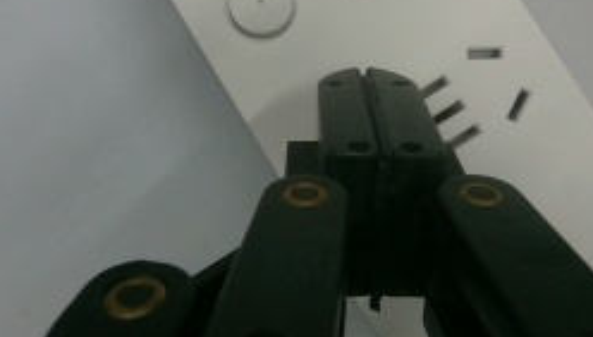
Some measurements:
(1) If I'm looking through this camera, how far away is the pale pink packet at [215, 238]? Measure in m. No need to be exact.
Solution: I can't find the pale pink packet in this picture.
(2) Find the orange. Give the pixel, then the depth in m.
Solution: There isn't an orange in this view.
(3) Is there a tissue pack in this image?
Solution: No.
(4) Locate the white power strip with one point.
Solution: [443, 5]
